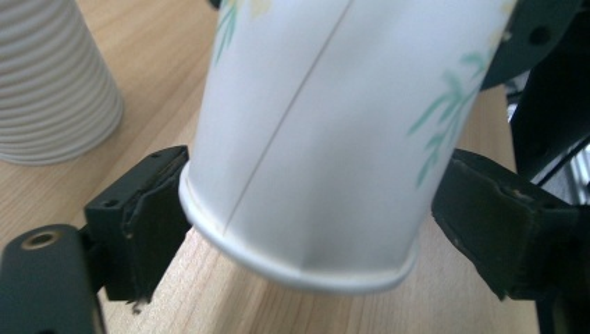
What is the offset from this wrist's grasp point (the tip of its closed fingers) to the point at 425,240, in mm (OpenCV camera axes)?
(61, 38, 52)

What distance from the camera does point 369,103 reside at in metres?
0.055

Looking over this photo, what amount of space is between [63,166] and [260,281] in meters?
0.123

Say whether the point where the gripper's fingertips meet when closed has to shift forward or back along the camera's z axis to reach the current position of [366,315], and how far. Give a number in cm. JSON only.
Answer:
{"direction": "forward", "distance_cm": 2.7}

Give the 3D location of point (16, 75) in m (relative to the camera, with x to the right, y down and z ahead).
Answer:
(-0.113, -0.037, 0.122)

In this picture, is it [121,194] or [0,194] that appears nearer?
[121,194]

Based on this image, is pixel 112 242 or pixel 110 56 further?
pixel 110 56

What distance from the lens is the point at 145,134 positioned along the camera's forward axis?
17.9cm

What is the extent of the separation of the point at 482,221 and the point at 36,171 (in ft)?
0.663

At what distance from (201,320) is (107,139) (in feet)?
0.378

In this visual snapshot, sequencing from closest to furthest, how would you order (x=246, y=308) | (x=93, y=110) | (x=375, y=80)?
(x=375, y=80) → (x=246, y=308) → (x=93, y=110)

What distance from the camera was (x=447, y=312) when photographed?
14.4 cm

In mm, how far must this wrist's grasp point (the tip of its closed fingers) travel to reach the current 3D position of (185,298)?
84

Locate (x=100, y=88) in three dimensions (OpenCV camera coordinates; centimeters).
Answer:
(-10.3, -4.2, 16.0)

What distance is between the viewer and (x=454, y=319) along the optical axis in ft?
0.469

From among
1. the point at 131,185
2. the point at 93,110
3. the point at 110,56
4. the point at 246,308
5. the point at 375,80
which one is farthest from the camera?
the point at 110,56

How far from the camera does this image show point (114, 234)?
0.066 m

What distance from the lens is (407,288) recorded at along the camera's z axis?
0.148 m

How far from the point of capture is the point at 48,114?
14.0 cm

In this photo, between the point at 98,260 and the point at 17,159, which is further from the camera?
the point at 17,159

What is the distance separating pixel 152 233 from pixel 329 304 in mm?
95

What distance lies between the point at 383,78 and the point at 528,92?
0.356m

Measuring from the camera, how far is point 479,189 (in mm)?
83

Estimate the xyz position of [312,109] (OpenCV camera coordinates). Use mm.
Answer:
(3, -11, 57)

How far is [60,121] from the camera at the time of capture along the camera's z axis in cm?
14.6

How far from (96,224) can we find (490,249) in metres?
0.096

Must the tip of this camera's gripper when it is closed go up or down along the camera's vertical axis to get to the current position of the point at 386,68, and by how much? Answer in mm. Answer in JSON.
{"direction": "up", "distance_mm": 19}
